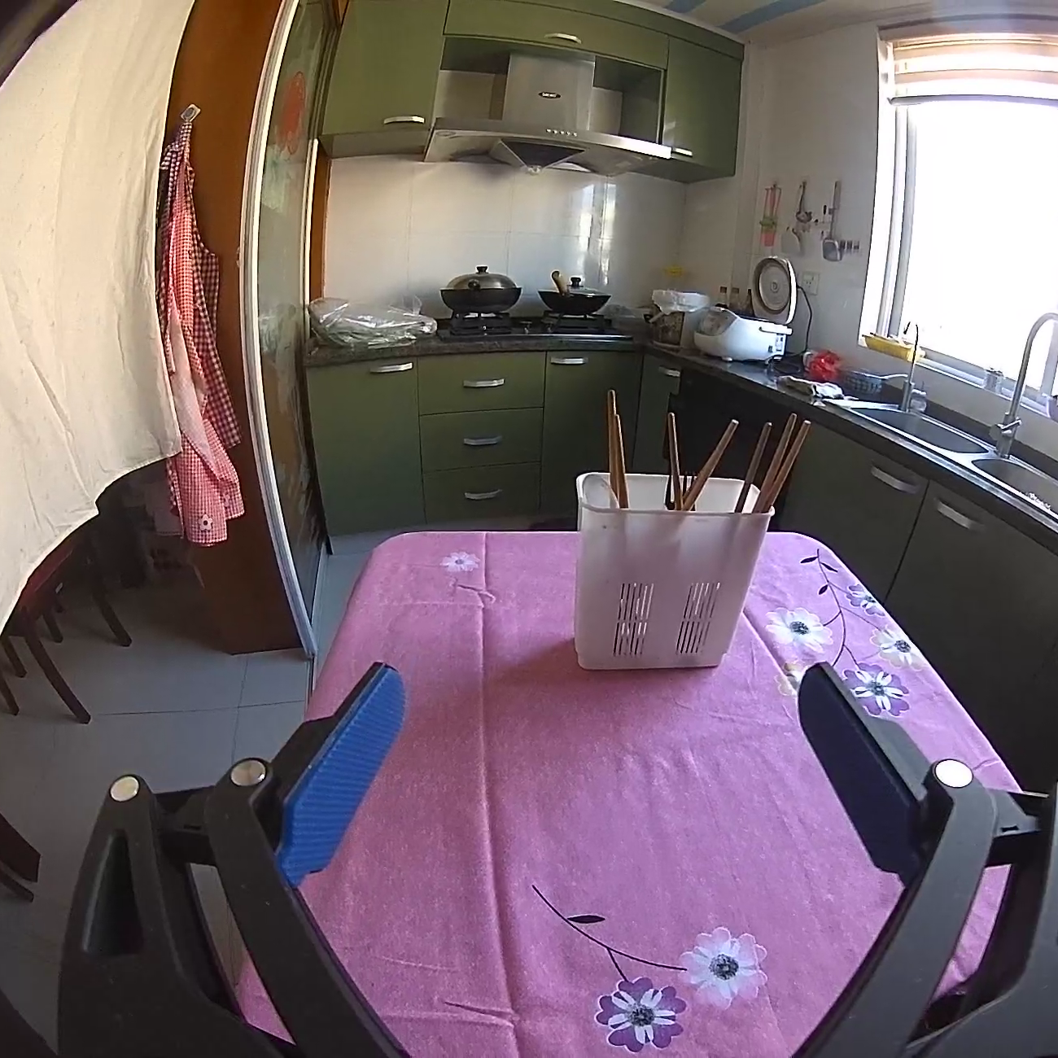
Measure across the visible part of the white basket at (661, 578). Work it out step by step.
Physical size ~ 13.6 cm
Edges: (577, 570), (752, 573)
Size in the image = sqrt((752 - 577)**2 + (573 - 570)**2) = 175 px
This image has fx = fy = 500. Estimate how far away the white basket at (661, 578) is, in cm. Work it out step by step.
Depth = focal length * physical size / size in the image = 500 * 13.6 / 175 = 38.9 cm
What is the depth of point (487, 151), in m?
1.617
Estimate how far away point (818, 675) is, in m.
0.102
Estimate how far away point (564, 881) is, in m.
0.251
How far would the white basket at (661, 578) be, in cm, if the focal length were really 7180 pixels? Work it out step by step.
Depth = focal length * physical size / size in the image = 7180 * 13.6 / 175 = 558.0 cm
